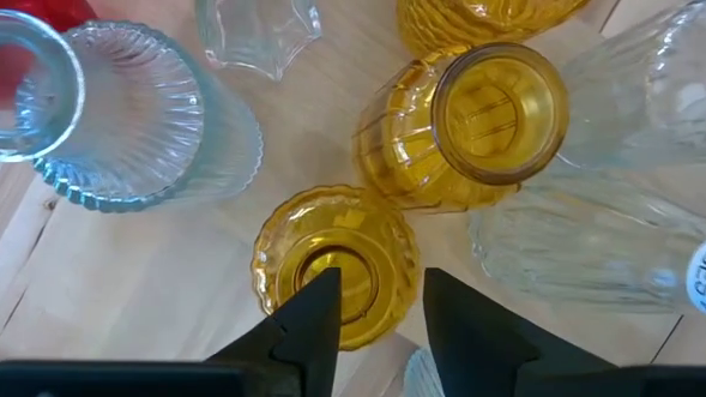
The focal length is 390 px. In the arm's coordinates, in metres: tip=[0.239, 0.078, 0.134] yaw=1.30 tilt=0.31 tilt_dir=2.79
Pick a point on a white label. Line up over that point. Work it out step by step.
White label: pixel (705, 274)
Going straight down, the gripper lands at: (384, 279)
Error right in the picture ≈ 0.079 m
Error up in the picture ≈ 0.005 m
Picture right, in the arm's axes = (cos(yaw), sin(yaw)) = (cos(1.30), sin(1.30)) = (0.267, 0.964)
Picture up, in the arm's axes = (-sin(yaw), cos(yaw)) = (-0.964, 0.267)
Move = error right · picture right + error up · picture up = 0.079 · (0.267, 0.964) + 0.005 · (-0.964, 0.267) = (0.016, 0.077) m
Target = tip + move = (0.239, 0.078) + (0.016, 0.077) = (0.255, 0.155) m
Length of the move = √(0.016² + 0.077²) = 0.079 m
Lined up to begin with (within 0.02 m)? 0.079 ≥ 0.02, so no
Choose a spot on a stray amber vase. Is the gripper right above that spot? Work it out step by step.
Stray amber vase: pixel (332, 228)
Going straight down, the gripper lands at: (384, 279)
Error right in the picture ≈ -0.016 m
Error up in the picture ≈ 0.016 m
Picture right, in the arm's axes = (cos(yaw), sin(yaw)) = (cos(1.30), sin(1.30)) = (0.267, 0.964)
Picture up, in the arm's axes = (-sin(yaw), cos(yaw)) = (-0.964, 0.267)
Move = error right · picture right + error up · picture up = -0.016 · (0.267, 0.964) + 0.016 · (-0.964, 0.267) = (-0.020, -0.011) m
Target = tip + move = (0.239, 0.078) + (-0.020, -0.011) = (0.219, 0.067) m
Length of the move = √((-0.020)² + (-0.011)²) = 0.023 m
Lined up (within 0.02 m)? 0.023 ≥ 0.02, so no
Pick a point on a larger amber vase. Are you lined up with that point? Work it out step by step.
Larger amber vase: pixel (441, 23)
Going straight down, the gripper lands at: (384, 279)
Error right in the picture ≈ 0.025 m
Error up in the picture ≈ 0.092 m
Picture right, in the arm's axes = (cos(yaw), sin(yaw)) = (cos(1.30), sin(1.30)) = (0.267, 0.964)
Picture up, in the arm's axes = (-sin(yaw), cos(yaw)) = (-0.964, 0.267)
Move = error right · picture right + error up · picture up = 0.025 · (0.267, 0.964) + 0.092 · (-0.964, 0.267) = (-0.082, 0.049) m
Target = tip + move = (0.239, 0.078) + (-0.082, 0.049) = (0.157, 0.127) m
Length of the move = √((-0.082)² + 0.049²) = 0.096 m
Lined up (within 0.02 m)? 0.096 ≥ 0.02, so no
